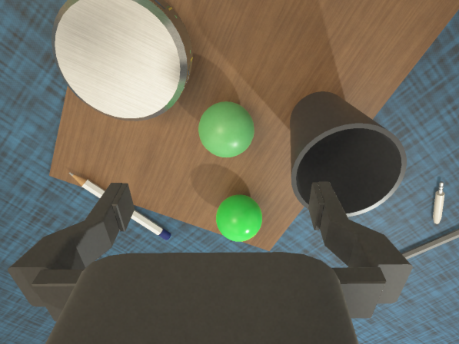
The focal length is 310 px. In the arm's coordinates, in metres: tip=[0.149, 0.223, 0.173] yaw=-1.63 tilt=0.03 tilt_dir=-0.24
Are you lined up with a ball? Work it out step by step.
Ball: at (226, 129)
Going straight down, the gripper lands at: (227, 120)
Gap right in the picture ≈ -0.001 m
Gap up in the picture ≈ -0.006 m
Picture right, in the arm's axes = (cos(yaw), sin(yaw)) = (cos(-1.63), sin(-1.63)) = (-0.059, -0.998)
Picture up, in the arm's axes = (-sin(yaw), cos(yaw)) = (0.998, -0.059)
Move = gap right × picture right + gap up × picture up = -0.001 × (-0.059, -0.998) + (-0.006) × (0.998, -0.059) = (-0.006, 0.001) m
Target = tip + move = (0.149, 0.223) + (-0.006, 0.001) = (0.143, 0.224) m
Length of the move = √((-0.006)² + 0.001²) = 0.006 m
Lined up (within 0.02 m)? 0.006 < 0.02, so yes
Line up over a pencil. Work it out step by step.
Pencil: at (136, 214)
Going straight down, the gripper lands at: (227, 120)
Gap right in the picture ≈ -0.093 m
Gap up in the picture ≈ -0.116 m
Picture right, in the arm's axes = (cos(yaw), sin(yaw)) = (cos(-1.63), sin(-1.63)) = (-0.059, -0.998)
Picture up, in the arm's axes = (-sin(yaw), cos(yaw)) = (0.998, -0.059)
Move = gap right × picture right + gap up × picture up = -0.093 × (-0.059, -0.998) + (-0.116) × (0.998, -0.059) = (-0.110, 0.100) m
Target = tip + move = (0.149, 0.223) + (-0.110, 0.100) = (0.039, 0.323) m
Length of the move = √((-0.110)² + 0.100²) = 0.149 m
Lined up before moving (within 0.02 m)? 0.149 ≥ 0.02, so no
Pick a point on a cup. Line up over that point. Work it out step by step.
Cup: at (344, 153)
Going straight down, the gripper lands at: (227, 120)
Gap right in the picture ≈ 0.091 m
Gap up in the picture ≈ -0.035 m
Picture right, in the arm's axes = (cos(yaw), sin(yaw)) = (cos(-1.63), sin(-1.63)) = (-0.059, -0.998)
Picture up, in the arm's axes = (-sin(yaw), cos(yaw)) = (0.998, -0.059)
Move = gap right × picture right + gap up × picture up = 0.091 × (-0.059, -0.998) + (-0.035) × (0.998, -0.059) = (-0.040, -0.089) m
Target = tip + move = (0.149, 0.223) + (-0.040, -0.089) = (0.109, 0.134) m
Length of the move = √((-0.040)² + (-0.089)²) = 0.098 m
Lined up before moving (within 0.02 m)? 0.098 ≥ 0.02, so no
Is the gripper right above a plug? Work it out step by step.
Plug: at (438, 203)
Going straight down, the gripper lands at: (227, 120)
Gap right in the picture ≈ 0.204 m
Gap up in the picture ≈ -0.105 m
Picture right, in the arm's axes = (cos(yaw), sin(yaw)) = (cos(-1.63), sin(-1.63)) = (-0.059, -0.998)
Picture up, in the arm's axes = (-sin(yaw), cos(yaw)) = (0.998, -0.059)
Move = gap right × picture right + gap up × picture up = 0.204 × (-0.059, -0.998) + (-0.105) × (0.998, -0.059) = (-0.117, -0.197) m
Target = tip + move = (0.149, 0.223) + (-0.117, -0.197) = (0.032, 0.026) m
Length of the move = √((-0.117)² + (-0.197)²) = 0.229 m
Lined up (within 0.02 m)? 0.229 ≥ 0.02, so no
